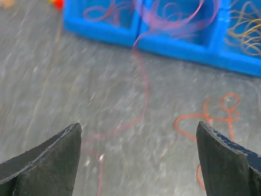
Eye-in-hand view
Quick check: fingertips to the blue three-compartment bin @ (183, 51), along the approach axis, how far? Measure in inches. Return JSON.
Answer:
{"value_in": 12.8}
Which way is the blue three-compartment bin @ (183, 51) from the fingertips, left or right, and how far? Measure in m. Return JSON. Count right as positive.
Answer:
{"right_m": 0.089}
